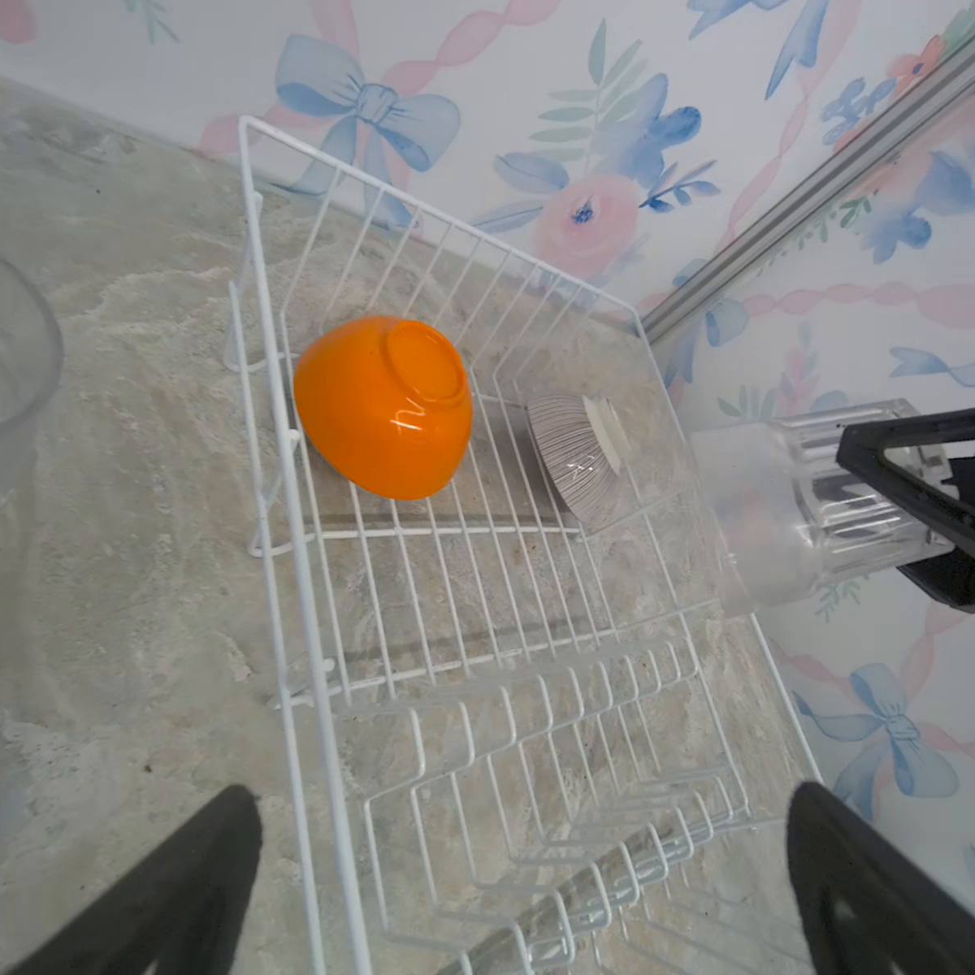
[request] What is the lateral distance, with direction, from the gripper tips to the small striped ribbed bowl at (576,431)?
[reply] 4.5 cm to the right
[request] What is the lateral distance, with direction, from the gripper tips to the orange bowl at (382,391)?
[reply] 7.5 cm to the left
[request] how far till the fingertips are even with the orange bowl at (382,391)
[reply] Roughly 23.7 cm
[request] What's the camera depth reading for the small striped ribbed bowl at (576,431)?
[reply] Roughly 42.1 cm
